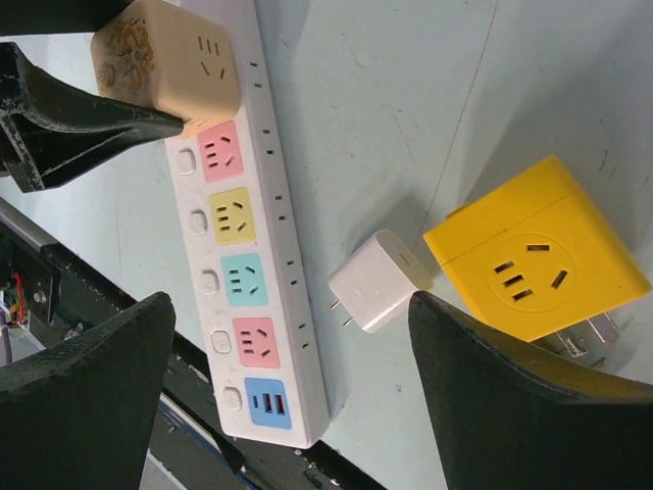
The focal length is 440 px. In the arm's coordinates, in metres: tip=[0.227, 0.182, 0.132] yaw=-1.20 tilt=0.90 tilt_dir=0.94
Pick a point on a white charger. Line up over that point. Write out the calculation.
White charger: at (375, 281)
Spot straight below the gripper: (410, 249)
Offset right in the picture ≈ -0.013 m
Offset up in the picture ≈ -0.016 m
Picture right, in the arm's axes = (cos(yaw), sin(yaw)) = (cos(-1.20), sin(-1.20)) = (0.362, -0.932)
Picture up, in the arm's axes = (-sin(yaw), cos(yaw)) = (0.932, 0.362)
Move = offset right × picture right + offset up × picture up = -0.013 × (0.362, -0.932) + (-0.016) × (0.932, 0.362) = (-0.020, 0.006) m
Goal = tip + move = (0.227, 0.182) + (-0.020, 0.006) = (0.207, 0.188) m
Length of the move = √((-0.020)² + 0.006²) = 0.021 m
Lined up already (within 0.02 m)? 0.021 ≥ 0.02, so no
